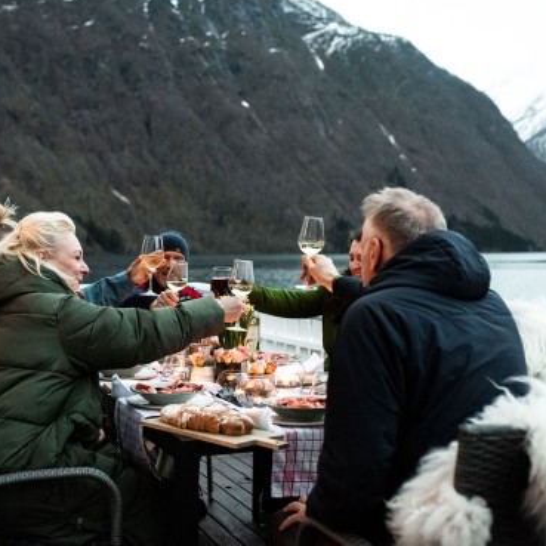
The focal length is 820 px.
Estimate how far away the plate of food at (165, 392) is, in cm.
252.8
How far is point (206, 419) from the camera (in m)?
2.238
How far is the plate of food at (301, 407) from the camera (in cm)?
229.1
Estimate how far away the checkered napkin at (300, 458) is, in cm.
222.3
